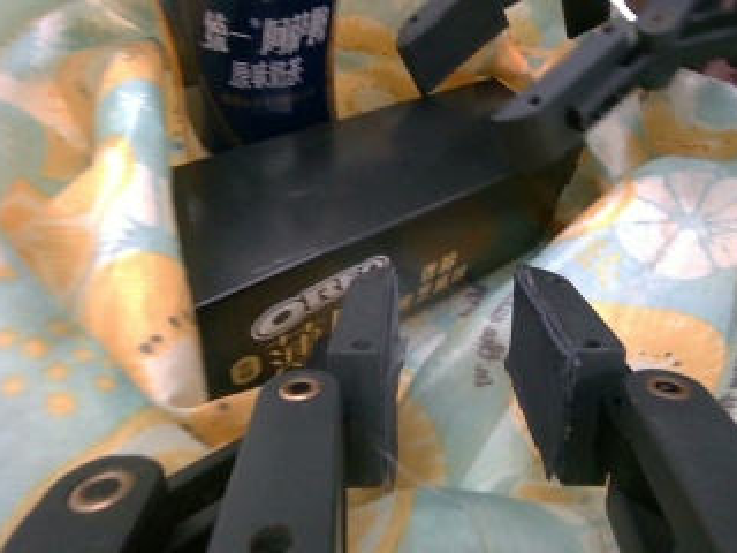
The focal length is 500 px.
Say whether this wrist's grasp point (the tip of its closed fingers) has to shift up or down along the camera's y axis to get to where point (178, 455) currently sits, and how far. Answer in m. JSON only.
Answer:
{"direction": "down", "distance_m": 0.019}

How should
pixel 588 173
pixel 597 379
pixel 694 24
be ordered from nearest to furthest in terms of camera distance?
pixel 597 379
pixel 694 24
pixel 588 173

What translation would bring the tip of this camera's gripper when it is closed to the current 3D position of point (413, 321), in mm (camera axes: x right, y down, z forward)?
(-3, 8, 61)

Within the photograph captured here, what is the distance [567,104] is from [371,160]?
0.189ft

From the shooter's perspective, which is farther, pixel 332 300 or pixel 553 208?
pixel 553 208

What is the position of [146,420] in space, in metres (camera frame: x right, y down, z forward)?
(-0.033, 0.021, 0.077)

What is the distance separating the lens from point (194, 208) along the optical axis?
0.133 m

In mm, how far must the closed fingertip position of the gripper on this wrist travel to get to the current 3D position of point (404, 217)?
36

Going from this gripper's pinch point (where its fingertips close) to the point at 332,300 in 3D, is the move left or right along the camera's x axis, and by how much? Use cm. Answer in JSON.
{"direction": "left", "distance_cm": 2.8}

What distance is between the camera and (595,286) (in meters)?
0.122

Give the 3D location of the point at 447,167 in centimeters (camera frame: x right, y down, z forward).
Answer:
(2.5, -3.4, 15.3)

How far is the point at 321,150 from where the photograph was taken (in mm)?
151

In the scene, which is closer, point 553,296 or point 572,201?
point 553,296

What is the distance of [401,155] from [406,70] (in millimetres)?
46

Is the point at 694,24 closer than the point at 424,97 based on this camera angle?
Yes

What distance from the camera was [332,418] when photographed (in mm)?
63

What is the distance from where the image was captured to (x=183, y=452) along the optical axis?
0.076 meters

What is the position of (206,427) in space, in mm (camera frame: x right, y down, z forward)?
(-26, 25, 83)

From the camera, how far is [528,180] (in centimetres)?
16.1

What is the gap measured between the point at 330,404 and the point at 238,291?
0.195 feet

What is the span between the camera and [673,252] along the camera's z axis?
134 mm

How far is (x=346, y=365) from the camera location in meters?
0.073

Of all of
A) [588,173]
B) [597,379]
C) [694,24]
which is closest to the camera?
[597,379]

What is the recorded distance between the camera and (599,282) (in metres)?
0.123

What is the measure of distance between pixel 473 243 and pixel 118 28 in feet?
0.388

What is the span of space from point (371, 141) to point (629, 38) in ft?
0.251

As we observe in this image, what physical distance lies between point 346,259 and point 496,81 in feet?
0.341
